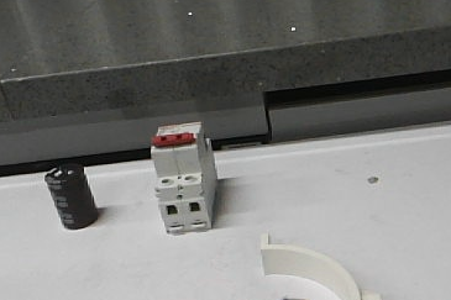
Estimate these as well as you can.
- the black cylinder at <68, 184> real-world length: 52 millimeters
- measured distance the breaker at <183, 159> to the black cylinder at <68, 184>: 98 millimeters
